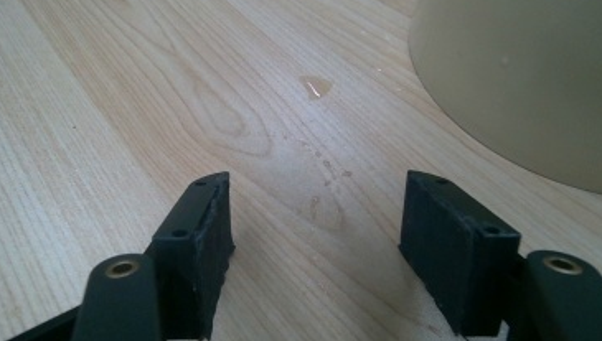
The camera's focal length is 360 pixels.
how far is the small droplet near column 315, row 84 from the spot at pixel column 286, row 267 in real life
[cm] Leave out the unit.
7.4

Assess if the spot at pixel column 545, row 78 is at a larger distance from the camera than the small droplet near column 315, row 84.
no

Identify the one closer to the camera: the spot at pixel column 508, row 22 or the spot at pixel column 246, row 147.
spot at pixel column 508, row 22

